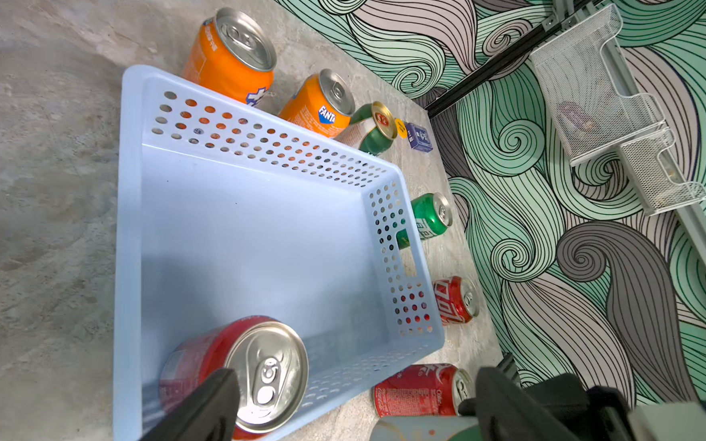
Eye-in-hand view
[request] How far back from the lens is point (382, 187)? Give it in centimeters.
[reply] 43.7
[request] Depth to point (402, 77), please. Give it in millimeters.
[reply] 765
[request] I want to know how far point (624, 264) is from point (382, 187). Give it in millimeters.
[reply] 595
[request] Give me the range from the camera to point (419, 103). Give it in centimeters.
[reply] 87.9
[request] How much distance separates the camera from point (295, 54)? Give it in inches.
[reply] 18.7
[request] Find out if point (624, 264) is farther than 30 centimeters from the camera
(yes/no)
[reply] yes
